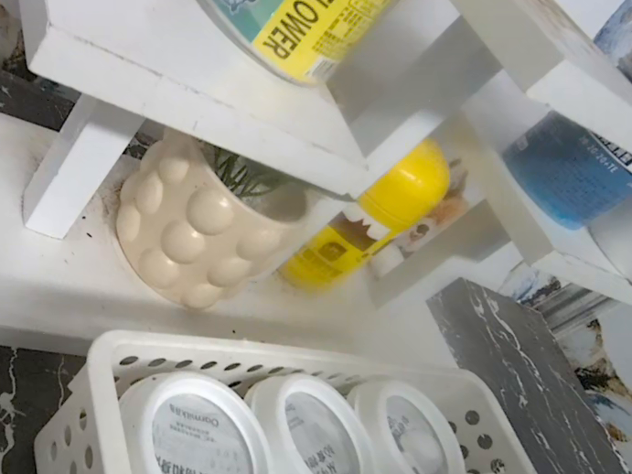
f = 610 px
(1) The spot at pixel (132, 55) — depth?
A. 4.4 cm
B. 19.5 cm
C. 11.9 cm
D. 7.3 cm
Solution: B.
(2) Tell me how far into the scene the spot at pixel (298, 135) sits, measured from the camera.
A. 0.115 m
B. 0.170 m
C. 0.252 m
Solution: C.
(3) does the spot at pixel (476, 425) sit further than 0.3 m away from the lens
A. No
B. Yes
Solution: B.
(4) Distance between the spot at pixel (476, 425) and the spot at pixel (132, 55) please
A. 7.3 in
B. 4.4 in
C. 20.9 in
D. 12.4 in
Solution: D.
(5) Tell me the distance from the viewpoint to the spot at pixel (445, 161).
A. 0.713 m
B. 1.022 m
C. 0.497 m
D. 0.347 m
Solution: C.
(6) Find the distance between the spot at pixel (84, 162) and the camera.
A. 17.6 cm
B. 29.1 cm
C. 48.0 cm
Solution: B.
